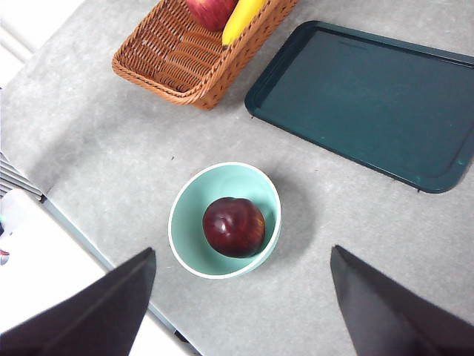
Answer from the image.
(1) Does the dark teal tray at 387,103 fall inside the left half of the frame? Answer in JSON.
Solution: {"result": "no"}
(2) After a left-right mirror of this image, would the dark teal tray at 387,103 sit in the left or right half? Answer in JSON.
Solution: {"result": "left"}
